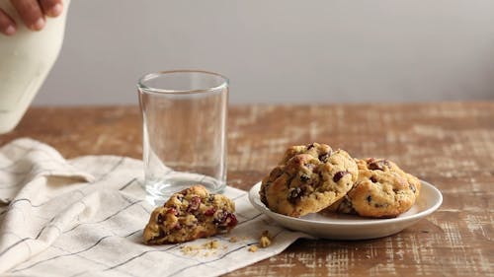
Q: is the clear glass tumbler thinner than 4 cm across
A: No
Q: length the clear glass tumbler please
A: 10.9 cm
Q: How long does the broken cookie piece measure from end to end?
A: 7.5 cm
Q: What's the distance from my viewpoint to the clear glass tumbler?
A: 116.8 cm
